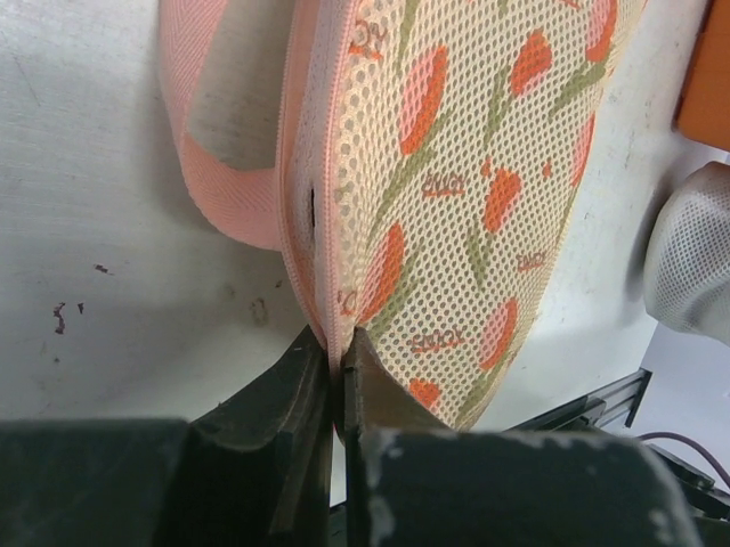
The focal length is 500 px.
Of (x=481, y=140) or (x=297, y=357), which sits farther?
(x=481, y=140)

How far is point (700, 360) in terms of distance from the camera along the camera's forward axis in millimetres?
699

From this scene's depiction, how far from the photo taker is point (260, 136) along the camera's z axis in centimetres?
14.8

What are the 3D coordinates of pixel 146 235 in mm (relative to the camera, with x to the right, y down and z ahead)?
(-60, -10, 133)

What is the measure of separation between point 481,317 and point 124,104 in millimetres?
135

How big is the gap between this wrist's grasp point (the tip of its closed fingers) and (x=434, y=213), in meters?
0.050

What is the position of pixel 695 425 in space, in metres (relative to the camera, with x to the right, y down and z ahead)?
(0.470, 0.217, 0.701)

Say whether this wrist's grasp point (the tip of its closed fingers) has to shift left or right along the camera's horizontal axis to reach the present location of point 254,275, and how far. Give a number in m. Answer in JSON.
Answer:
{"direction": "left", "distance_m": 0.029}

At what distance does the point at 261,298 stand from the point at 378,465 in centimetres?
14.3

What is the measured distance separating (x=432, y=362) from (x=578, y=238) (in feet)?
0.775

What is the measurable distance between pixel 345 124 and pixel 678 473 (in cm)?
46.6

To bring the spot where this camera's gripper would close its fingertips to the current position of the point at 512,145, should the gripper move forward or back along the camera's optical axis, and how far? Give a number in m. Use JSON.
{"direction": "forward", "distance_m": 0.027}

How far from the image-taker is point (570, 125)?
19.4cm

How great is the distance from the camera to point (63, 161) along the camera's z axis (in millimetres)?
114

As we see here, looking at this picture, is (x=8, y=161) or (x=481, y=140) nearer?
(x=8, y=161)

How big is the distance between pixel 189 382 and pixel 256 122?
0.280 feet

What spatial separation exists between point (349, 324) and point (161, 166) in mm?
65

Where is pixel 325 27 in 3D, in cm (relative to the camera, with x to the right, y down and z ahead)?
(-0.9, -5.6, 11.3)

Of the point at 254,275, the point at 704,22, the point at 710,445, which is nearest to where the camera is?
the point at 254,275

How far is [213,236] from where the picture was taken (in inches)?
5.85

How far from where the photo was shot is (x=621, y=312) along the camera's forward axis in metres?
0.520

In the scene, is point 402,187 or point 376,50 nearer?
point 376,50

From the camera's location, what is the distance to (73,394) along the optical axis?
133 mm

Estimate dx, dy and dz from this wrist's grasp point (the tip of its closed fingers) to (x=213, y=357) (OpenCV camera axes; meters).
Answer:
(-0.043, 0.009, 0.014)

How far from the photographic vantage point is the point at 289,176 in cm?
12.1

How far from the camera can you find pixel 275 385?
0.094 meters

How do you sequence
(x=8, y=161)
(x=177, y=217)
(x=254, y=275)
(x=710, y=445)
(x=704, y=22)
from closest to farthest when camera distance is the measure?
(x=8, y=161) → (x=177, y=217) → (x=254, y=275) → (x=704, y=22) → (x=710, y=445)
